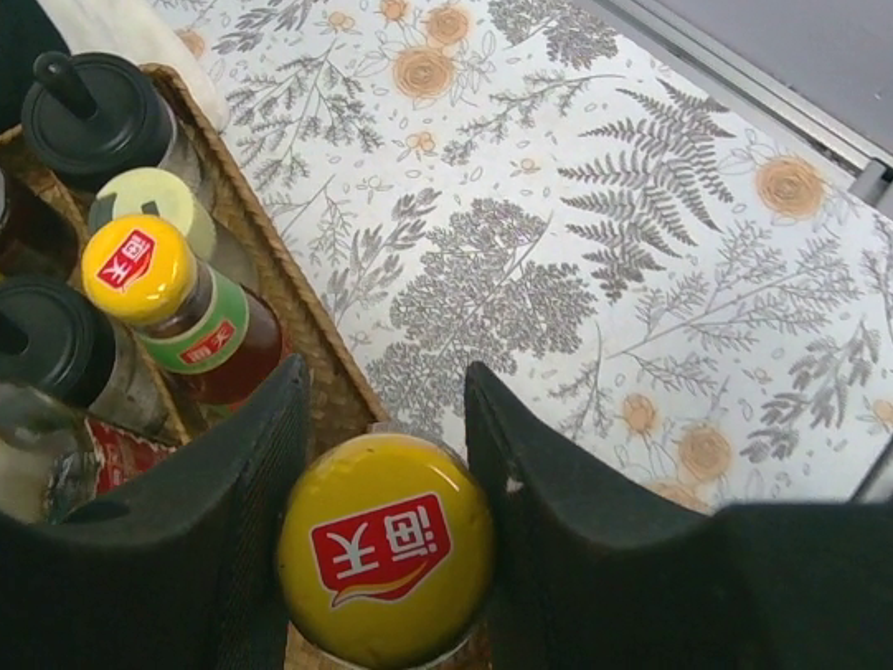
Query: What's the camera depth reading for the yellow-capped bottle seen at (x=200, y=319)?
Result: Approximately 23.8 cm
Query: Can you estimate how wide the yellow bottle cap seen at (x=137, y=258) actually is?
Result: Approximately 3.4 cm
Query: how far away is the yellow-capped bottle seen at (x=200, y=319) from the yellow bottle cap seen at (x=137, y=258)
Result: Approximately 3.4 cm
